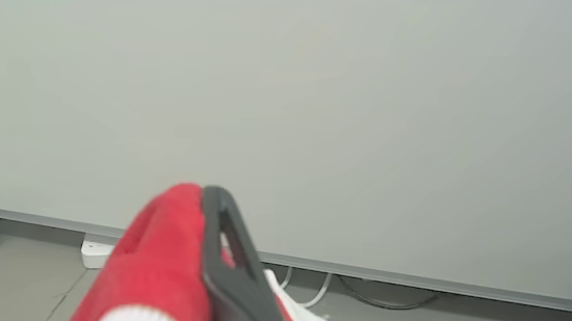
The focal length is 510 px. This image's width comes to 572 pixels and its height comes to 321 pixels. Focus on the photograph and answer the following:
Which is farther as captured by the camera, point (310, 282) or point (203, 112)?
point (310, 282)

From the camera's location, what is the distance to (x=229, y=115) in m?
0.640

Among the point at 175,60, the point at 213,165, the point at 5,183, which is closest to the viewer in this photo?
the point at 175,60

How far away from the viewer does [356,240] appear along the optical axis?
71.0 centimetres

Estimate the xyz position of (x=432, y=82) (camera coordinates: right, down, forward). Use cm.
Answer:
(15.3, -8.3, 57.7)

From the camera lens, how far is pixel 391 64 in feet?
1.883

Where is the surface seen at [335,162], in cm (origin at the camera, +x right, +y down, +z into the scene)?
(5.9, 0.3, 65.1)

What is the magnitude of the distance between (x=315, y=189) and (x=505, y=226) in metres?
0.231

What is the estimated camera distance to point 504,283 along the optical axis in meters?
0.704

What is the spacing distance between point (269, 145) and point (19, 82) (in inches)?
14.37

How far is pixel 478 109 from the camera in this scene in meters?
0.586

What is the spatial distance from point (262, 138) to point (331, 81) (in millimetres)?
115

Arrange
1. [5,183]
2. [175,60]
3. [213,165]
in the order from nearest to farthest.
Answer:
[175,60] < [213,165] < [5,183]

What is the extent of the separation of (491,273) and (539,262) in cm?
5.7

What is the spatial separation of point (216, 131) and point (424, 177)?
26.0cm

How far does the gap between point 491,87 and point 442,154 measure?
0.301 ft

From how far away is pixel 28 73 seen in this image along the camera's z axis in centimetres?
65.8

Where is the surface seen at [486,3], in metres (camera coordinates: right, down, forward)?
(0.191, -0.152, 0.528)

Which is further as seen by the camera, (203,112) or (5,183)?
(5,183)

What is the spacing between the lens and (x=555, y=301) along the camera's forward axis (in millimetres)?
707

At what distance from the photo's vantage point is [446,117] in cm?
59.6

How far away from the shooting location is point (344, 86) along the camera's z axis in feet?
1.953

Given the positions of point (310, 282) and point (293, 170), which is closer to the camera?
point (293, 170)
